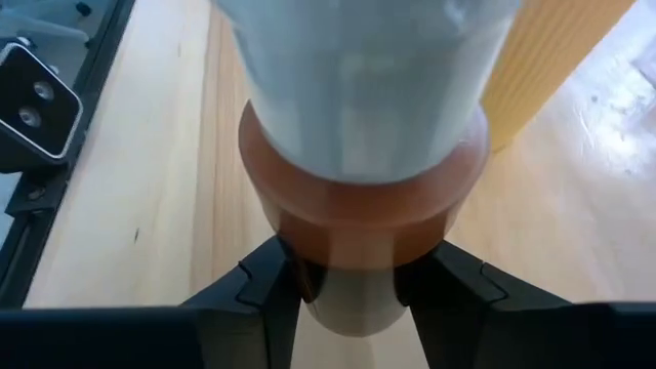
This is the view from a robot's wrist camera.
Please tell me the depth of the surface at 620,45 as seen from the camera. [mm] 203 mm or so.
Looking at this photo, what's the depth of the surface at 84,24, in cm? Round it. I'd say 158 cm.
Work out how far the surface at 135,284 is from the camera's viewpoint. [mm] The surface at 135,284 sits about 141 mm away.
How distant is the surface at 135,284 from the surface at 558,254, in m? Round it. Somewhere around 0.18 m.
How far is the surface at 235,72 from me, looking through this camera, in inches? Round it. The surface at 235,72 sits about 8 in away.
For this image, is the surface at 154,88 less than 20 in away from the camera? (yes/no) Yes
